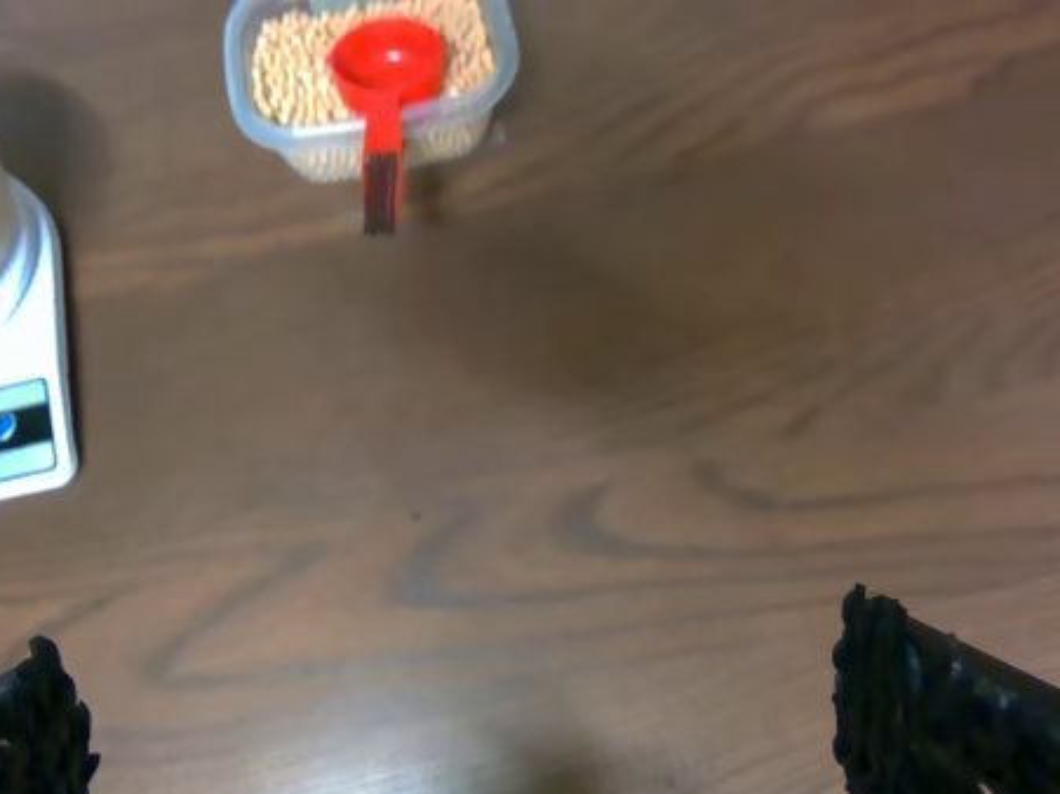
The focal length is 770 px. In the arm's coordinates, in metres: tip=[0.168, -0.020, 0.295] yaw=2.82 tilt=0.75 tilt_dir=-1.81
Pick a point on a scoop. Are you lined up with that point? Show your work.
Scoop: pixel (388, 55)
Going straight down, the gripper lands at: (481, 674)
Error right in the picture ~ -0.045 m
Error up in the picture ~ 0.329 m
Picture right, in the arm's axes = (cos(yaw), sin(yaw)) = (cos(2.82), sin(2.82)) = (-0.949, 0.316)
Picture up, in the arm's axes = (-sin(yaw), cos(yaw)) = (-0.316, -0.949)
Move = error right * picture right + error up * picture up = -0.045 * (-0.949, 0.316) + 0.329 * (-0.316, -0.949) = (-0.061, -0.326) m
Target = tip + move = (0.168, -0.020) + (-0.061, -0.326) = (0.107, -0.346) m
Length of the move = sqrt((-0.061)**2 + (-0.326)**2) = 0.332 m
Lined up (within 0.02 m)? 0.332 >= 0.02, so no
